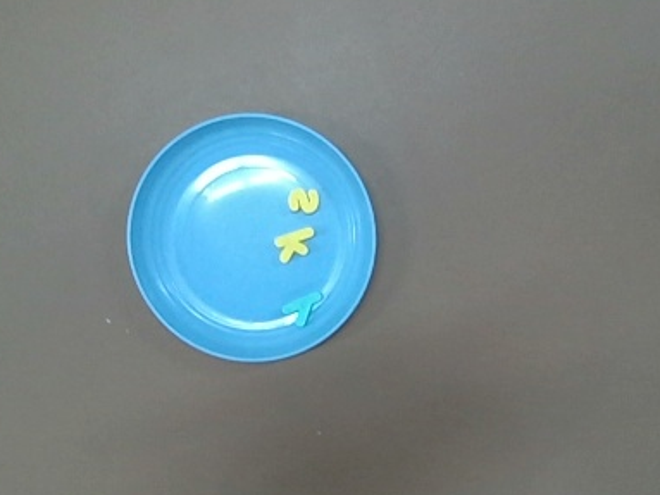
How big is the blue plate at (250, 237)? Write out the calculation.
Real span ≈ 19.8 cm
Edge pixels: (128, 238), (376, 238)
Span in pixels = 376 − 128 = 248 px
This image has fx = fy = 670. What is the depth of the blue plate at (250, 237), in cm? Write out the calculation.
Depth = focal length × real span / span in pixels = 670 × 19.8 / 248 = 53.5 cm
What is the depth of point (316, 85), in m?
0.54
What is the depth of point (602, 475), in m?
0.58
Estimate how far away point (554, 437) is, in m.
0.58
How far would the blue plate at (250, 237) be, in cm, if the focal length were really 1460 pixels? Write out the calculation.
Depth = focal length × real span / span in pixels = 1460 × 19.8 / 248 = 116.6 cm
